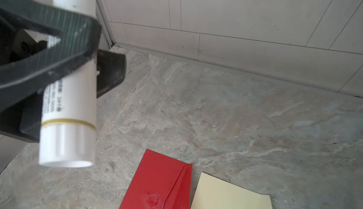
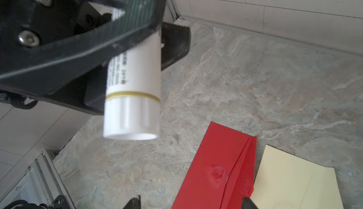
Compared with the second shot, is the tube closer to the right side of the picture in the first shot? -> No.
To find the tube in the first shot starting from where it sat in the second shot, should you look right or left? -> Left.
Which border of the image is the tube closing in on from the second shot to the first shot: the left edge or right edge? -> Left edge.
